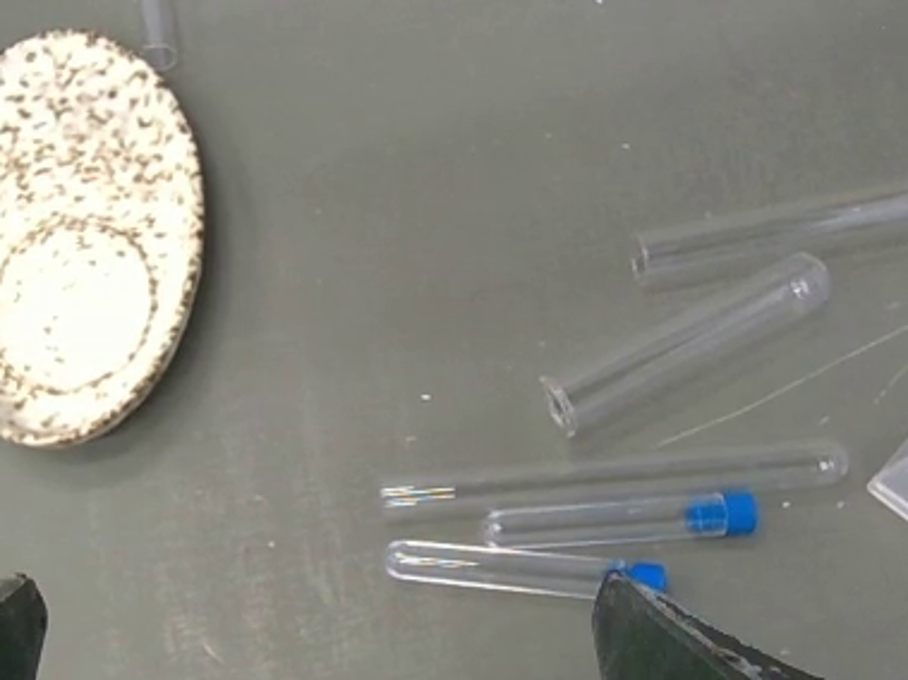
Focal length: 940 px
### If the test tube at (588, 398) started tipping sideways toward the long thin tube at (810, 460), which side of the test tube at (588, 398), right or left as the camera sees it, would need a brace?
Right

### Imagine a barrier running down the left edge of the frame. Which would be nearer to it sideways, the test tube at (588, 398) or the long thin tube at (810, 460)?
The test tube

